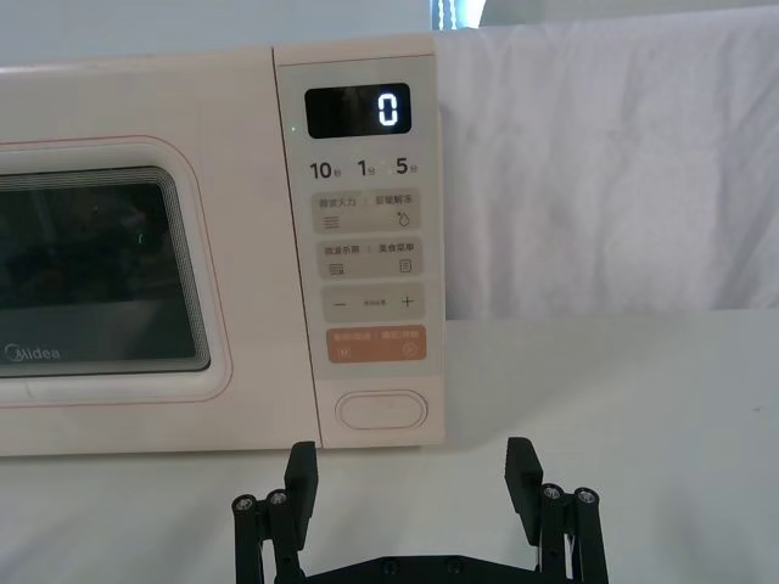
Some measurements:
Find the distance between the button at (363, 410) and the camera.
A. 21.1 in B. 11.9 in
B.
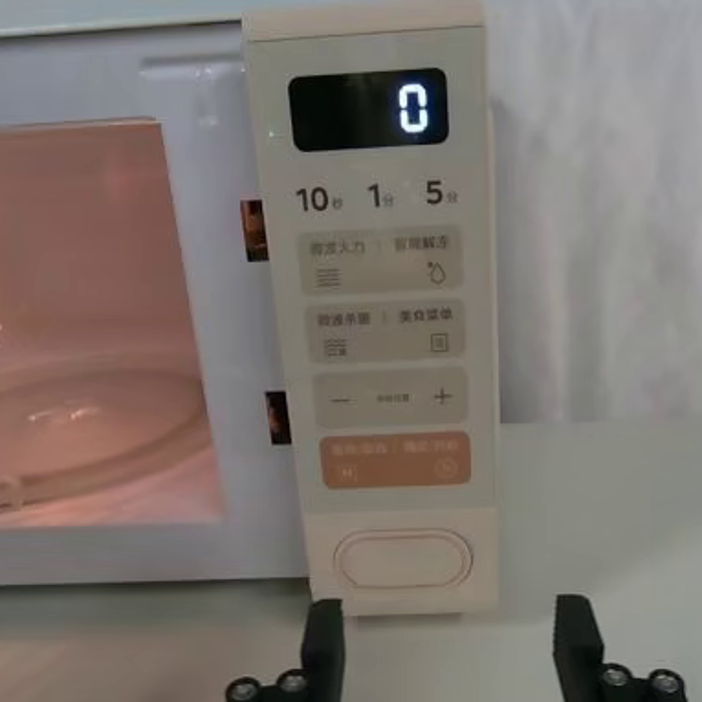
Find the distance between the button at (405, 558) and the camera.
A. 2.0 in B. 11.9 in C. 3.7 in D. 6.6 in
B.
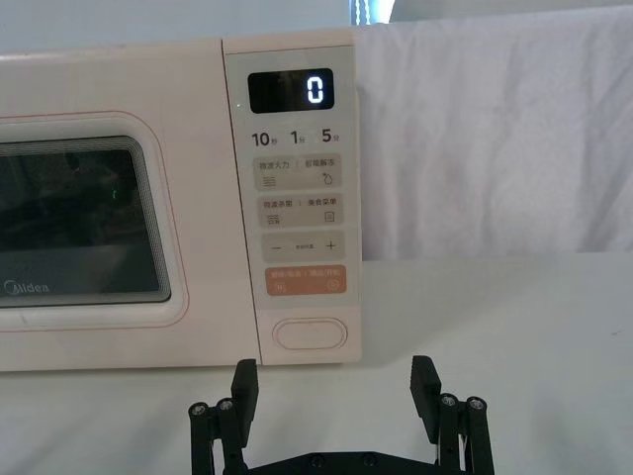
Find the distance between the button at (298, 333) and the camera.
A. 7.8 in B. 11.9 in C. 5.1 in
B.
